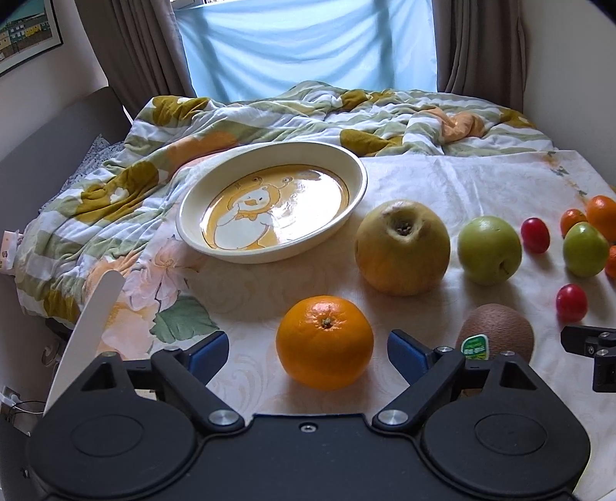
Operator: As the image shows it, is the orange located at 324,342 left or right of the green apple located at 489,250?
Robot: left
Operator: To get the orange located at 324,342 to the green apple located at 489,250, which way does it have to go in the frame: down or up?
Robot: up
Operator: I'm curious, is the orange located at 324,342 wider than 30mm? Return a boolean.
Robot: True
